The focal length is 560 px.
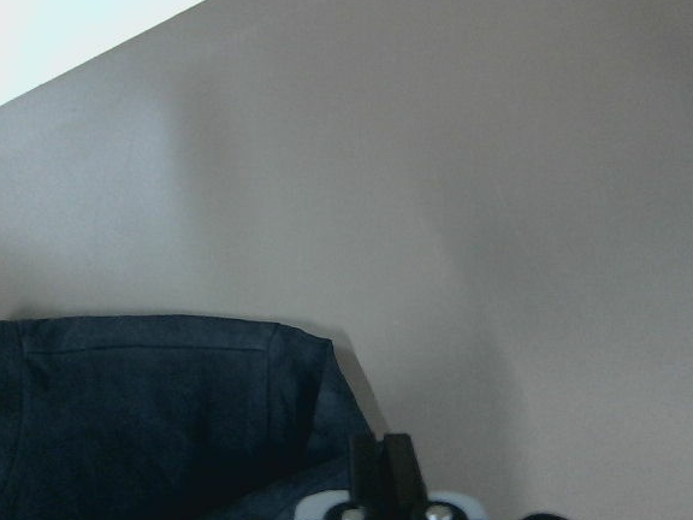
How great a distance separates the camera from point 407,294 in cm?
26.6

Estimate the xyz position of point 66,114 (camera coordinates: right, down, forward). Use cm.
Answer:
(-16.7, -8.7, 33.0)

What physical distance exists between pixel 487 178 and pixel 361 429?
0.448ft

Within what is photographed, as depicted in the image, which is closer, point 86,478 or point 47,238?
point 86,478

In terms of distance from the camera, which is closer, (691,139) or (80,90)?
(691,139)

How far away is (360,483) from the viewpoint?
12.1 centimetres

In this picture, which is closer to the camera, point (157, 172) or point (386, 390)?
point (386, 390)

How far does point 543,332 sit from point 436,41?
16.7 cm

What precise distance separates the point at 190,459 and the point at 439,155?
18.8 cm

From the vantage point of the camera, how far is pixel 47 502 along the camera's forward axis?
242 mm

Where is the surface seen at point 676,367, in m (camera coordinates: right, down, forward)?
(0.136, 0.044, 0.231)

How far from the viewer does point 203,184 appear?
303 mm

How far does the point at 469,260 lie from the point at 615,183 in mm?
77

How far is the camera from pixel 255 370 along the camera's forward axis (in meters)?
0.246

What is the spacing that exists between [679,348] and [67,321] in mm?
277

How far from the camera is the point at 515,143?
0.281 m

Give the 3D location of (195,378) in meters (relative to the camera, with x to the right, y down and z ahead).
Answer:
(-0.069, 0.054, 0.251)

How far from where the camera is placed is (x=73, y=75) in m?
0.337

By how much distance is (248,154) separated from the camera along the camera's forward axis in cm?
30.4

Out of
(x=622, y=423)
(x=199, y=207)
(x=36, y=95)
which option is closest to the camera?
(x=622, y=423)

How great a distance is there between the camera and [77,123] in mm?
326

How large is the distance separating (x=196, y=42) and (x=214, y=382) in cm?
20.0

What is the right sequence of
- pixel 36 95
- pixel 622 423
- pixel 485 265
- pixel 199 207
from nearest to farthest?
1. pixel 622 423
2. pixel 485 265
3. pixel 199 207
4. pixel 36 95
